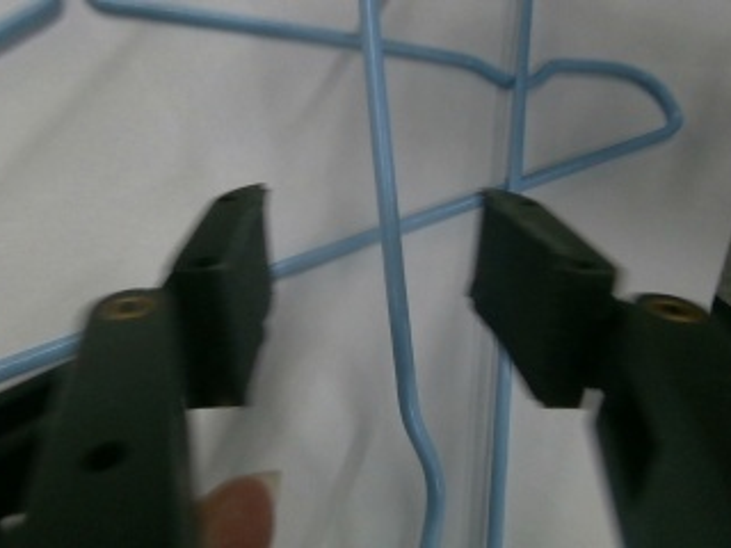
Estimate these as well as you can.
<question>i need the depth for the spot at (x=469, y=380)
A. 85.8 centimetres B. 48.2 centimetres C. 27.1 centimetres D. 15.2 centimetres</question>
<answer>D. 15.2 centimetres</answer>
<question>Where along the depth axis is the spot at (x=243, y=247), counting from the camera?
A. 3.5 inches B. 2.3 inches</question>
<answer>A. 3.5 inches</answer>
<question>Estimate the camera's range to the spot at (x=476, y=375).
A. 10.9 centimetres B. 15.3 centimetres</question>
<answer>B. 15.3 centimetres</answer>
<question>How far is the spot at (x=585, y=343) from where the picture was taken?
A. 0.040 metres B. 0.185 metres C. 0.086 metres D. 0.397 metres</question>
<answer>C. 0.086 metres</answer>
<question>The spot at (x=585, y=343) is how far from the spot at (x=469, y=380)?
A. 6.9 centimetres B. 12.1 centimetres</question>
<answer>A. 6.9 centimetres</answer>
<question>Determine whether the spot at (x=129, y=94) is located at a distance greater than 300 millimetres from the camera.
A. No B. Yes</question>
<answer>A. No</answer>
